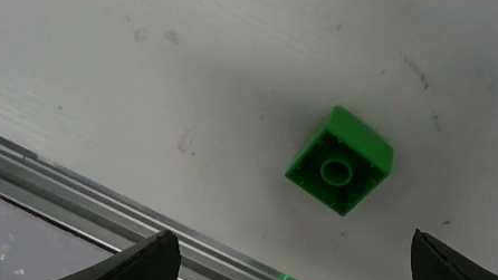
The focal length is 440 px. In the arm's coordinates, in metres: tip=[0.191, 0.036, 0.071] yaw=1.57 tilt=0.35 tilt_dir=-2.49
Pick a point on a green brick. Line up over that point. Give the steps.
Green brick: pixel (346, 160)
Where the gripper would land: (321, 172)
Offset right in the picture ≈ 0.010 m
Offset up in the picture ≈ 0.007 m
Picture right, in the arm's axes = (cos(yaw), sin(yaw)) = (cos(1.57), sin(1.57)) = (0.001, 1.000)
Picture up, in the arm's axes = (-sin(yaw), cos(yaw)) = (-1.000, 0.001)
Move = offset right × picture right + offset up × picture up = 0.010 × (0.001, 1.000) + 0.007 × (-1.000, 0.001) = (-0.007, 0.010) m
New position = tip + move = (0.191, 0.036) + (-0.007, 0.010) = (0.184, 0.046) m
Length of the move = √((-0.007)² + 0.010²) = 0.012 m
Lined up already (within 0.02 m)? 0.012 < 0.02, so yes
